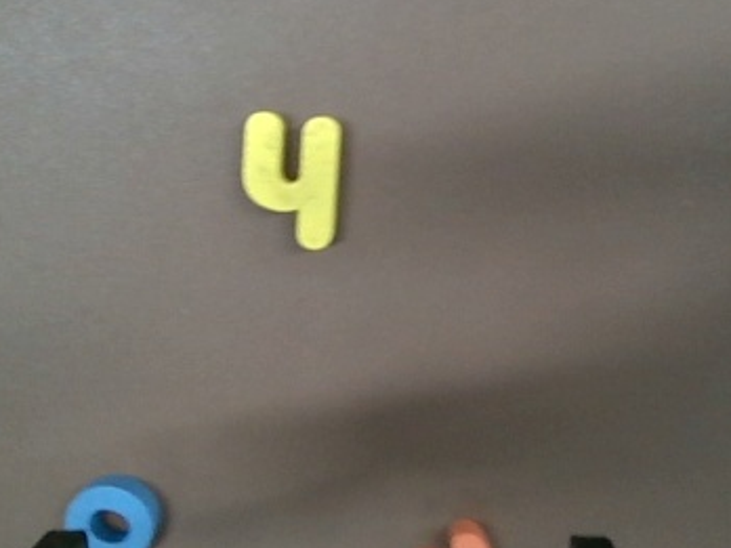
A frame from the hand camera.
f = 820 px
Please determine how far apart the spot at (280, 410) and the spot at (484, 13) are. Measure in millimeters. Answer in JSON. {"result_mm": 118}
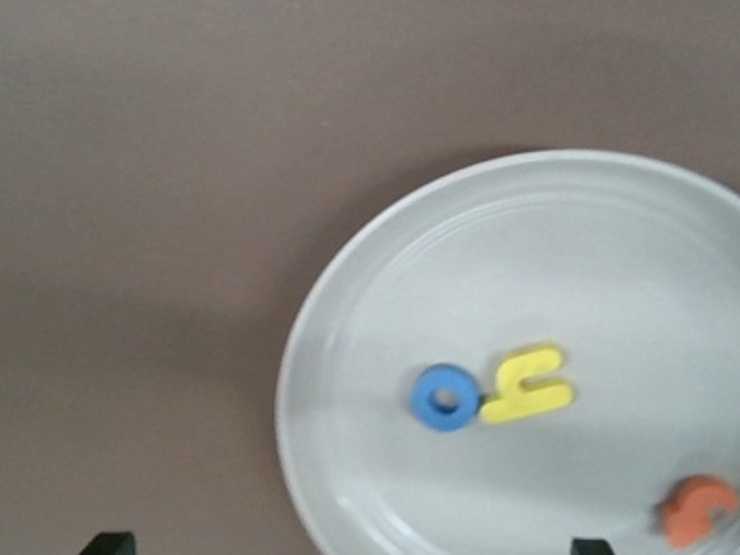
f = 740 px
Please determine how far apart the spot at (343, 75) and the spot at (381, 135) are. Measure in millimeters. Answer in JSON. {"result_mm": 24}
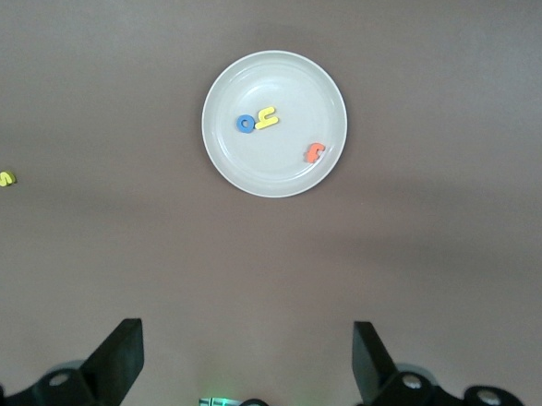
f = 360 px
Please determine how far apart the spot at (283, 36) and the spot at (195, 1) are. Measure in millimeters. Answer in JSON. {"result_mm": 124}
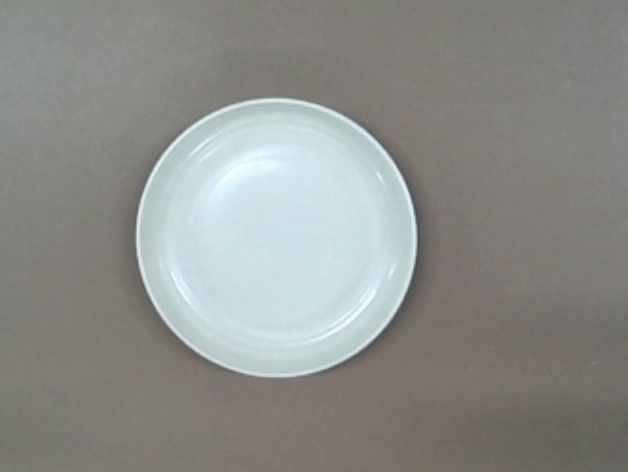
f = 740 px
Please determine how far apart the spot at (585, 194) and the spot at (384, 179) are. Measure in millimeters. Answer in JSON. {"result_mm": 149}
